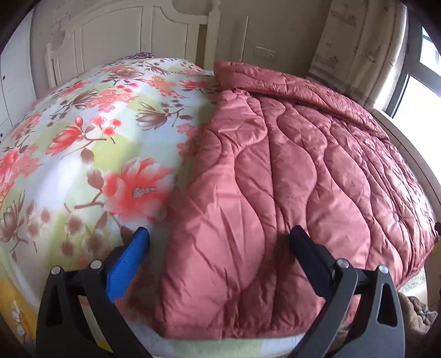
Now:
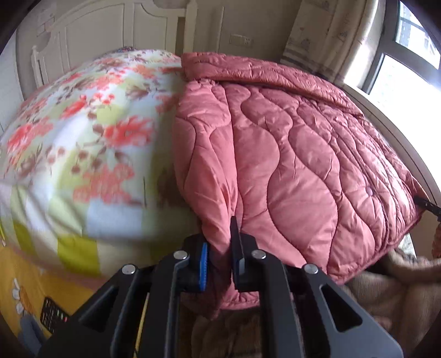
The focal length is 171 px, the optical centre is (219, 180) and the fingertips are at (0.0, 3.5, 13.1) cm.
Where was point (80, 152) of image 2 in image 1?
[70, 221]
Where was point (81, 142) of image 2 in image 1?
[72, 204]
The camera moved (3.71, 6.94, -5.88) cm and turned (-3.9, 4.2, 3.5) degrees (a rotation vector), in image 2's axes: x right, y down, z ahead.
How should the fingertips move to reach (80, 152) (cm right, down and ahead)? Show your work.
Same point in image 1: (70, 221)
Lens distortion: too large to triangulate
Estimated depth: about 15.0 cm
Right of the camera: about -16.6 cm
Down from the camera: about -3.3 cm
From the fingertips = (right, down, depth) - fingertips = (-16.6, -3.3, 15.0) - (0.0, 3.5, 13.1) = (-16.6, -6.8, 1.9) cm
Is that point where the fingertips would close? no
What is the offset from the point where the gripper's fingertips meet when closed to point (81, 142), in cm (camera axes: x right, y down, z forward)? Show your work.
Same point in image 1: (72, 204)
Lens distortion: too large to triangulate
Estimated depth: about 16.0 cm
Right of the camera: about -17.6 cm
Down from the camera: about -4.9 cm
From the fingertips = (right, down, depth) - fingertips = (-17.6, -4.9, 16.0) - (0.0, 3.5, 13.1) = (-17.6, -8.4, 2.9) cm
Is that point where the fingertips would close? no
